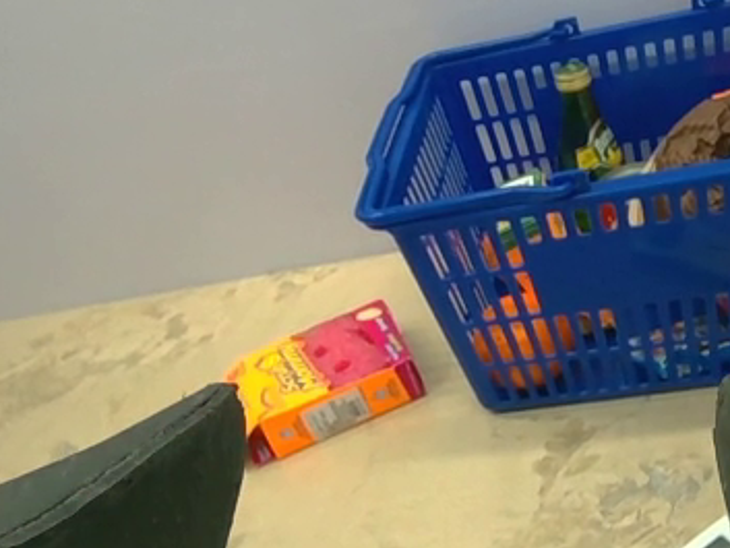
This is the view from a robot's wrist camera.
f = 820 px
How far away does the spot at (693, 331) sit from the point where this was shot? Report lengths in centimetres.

Approximately 53.8 cm

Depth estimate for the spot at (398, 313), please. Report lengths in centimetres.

Approximately 78.7 cm

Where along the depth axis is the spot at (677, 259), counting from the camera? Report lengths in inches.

Approximately 19.7 in

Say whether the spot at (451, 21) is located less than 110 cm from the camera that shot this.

Yes

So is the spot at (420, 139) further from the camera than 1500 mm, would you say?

No

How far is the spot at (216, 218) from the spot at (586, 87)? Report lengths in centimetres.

Approximately 43.4 cm

